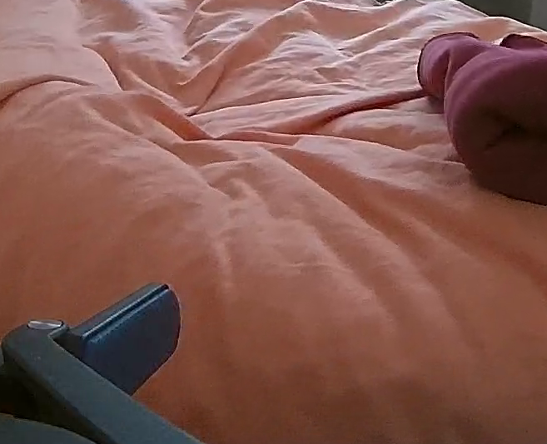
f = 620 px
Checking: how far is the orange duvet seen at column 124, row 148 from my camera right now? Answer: 0.32 meters.
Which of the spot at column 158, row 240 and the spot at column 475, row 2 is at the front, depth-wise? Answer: The spot at column 158, row 240.
